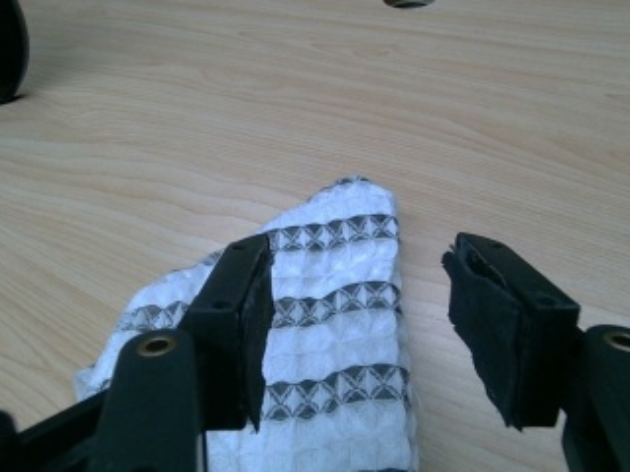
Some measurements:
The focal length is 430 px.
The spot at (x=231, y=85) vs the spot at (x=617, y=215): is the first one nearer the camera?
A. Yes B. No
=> B
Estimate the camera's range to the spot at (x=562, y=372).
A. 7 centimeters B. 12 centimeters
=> A
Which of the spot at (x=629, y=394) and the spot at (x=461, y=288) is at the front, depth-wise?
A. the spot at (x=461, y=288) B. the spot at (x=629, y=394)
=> B
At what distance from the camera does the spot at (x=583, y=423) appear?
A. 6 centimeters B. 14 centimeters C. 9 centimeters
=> A
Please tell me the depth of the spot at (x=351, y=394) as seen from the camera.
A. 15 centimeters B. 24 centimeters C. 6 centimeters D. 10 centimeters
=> A
